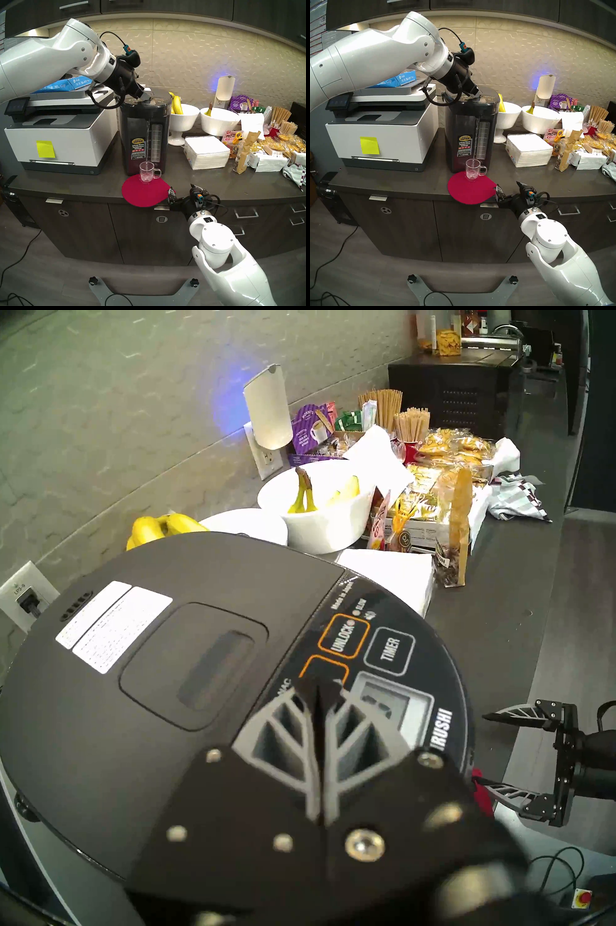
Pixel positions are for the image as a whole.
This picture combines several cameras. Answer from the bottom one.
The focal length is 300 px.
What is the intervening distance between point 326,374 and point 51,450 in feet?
2.138

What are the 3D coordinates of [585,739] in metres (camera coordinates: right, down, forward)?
(0.297, 0.133, 0.264)

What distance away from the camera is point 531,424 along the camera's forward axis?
1.066 metres

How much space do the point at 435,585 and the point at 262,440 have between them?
444 millimetres

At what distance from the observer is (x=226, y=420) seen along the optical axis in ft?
1.745

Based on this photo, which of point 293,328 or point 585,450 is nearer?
point 293,328

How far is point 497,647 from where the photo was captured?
18.40 inches

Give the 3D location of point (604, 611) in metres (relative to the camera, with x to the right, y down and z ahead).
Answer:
(1.654, -0.034, 1.382)

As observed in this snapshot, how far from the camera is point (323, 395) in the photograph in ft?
2.311

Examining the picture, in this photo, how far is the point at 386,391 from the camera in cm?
79.6

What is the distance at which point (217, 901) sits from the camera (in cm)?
4.2

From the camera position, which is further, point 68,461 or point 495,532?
point 495,532

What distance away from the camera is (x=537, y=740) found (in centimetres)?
106.1

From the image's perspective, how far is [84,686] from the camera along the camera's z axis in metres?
0.139

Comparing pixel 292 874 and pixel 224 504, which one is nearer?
pixel 292 874

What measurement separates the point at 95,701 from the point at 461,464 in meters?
0.823

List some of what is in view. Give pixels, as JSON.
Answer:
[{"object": "button", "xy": [321, 667]}]

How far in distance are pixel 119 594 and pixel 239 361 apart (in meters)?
0.565
